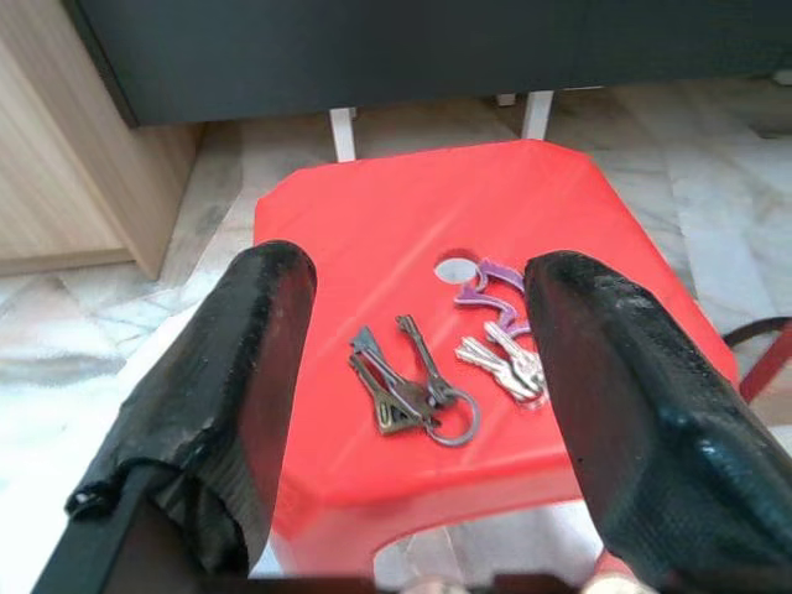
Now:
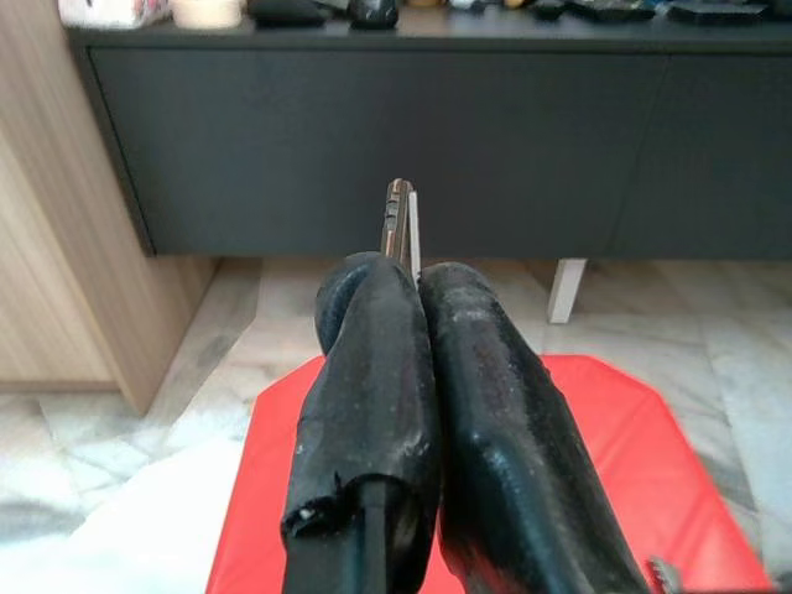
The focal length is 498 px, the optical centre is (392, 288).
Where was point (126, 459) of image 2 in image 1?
[150, 315]
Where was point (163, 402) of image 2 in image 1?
[172, 267]
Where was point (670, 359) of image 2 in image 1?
[632, 186]
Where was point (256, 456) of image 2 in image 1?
[265, 214]
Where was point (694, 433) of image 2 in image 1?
hidden
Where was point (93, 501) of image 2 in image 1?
[129, 349]
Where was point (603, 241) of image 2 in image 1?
[565, 71]
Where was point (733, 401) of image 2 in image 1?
[687, 216]
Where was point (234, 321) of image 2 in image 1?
[224, 192]
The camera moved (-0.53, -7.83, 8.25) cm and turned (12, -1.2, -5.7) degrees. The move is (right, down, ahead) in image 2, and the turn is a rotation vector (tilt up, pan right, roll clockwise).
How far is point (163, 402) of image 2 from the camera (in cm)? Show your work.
Match in image 1: (172, 267)
Lens distortion: small
Corrected for the turn = (172, 267) rotated by (-12, 1.2, 5.7) degrees = (181, 350)
Parallax in y = 350 - 402 = -52 px
Pixels from centre = 350 - 288 = 62 px
Depth = (focal length * move down - pixels from centre * move ahead) / parallax = (498 * (-7.83) - 62 * 8.25) / (-52) = (-3899.34 - 511.5) / (-52) = -4410.84 / (-52) = 84.8 cm
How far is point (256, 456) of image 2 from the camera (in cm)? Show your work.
Match in image 1: (265, 214)
Lens distortion: small
Corrected for the turn = (265, 214) rotated by (-12, 1.2, 5.7) degrees = (280, 307)
Parallax in y = 307 - 456 = -149 px
Pixels from centre = 307 - 288 = 19 px
Depth = (focal length * move down - pixels from centre * move ahead) / parallax = (498 * (-7.83) - 19 * 8.25) / (-149) = (-3899.34 - 156.75) / (-149) = -4056.09 / (-149) = 27.2 cm
